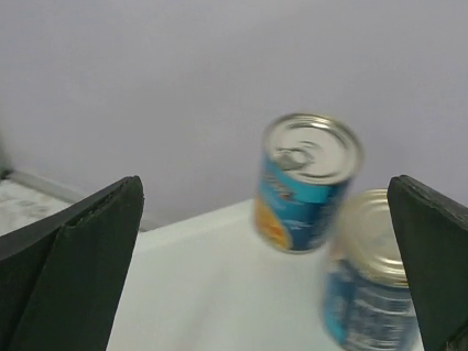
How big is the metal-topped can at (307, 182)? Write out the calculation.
Real size ≈ 13.1 cm
Edge pixels: (298, 251), (318, 114)
Apparent size = √((318 − 298)² + (251 − 114)²) = 138 px
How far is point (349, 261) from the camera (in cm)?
29.6
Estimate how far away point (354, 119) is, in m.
0.568
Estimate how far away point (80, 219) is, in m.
0.102
